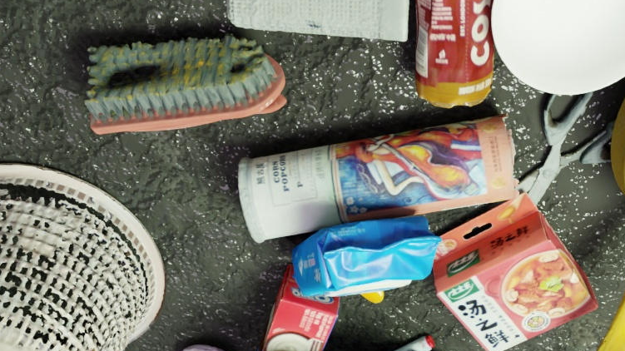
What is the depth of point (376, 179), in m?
0.579
